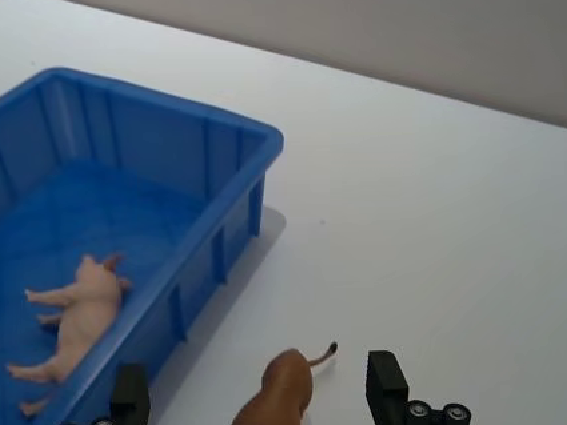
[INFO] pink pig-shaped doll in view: yes
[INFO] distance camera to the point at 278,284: 322 mm
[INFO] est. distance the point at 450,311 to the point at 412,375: 55 mm
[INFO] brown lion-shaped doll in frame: yes
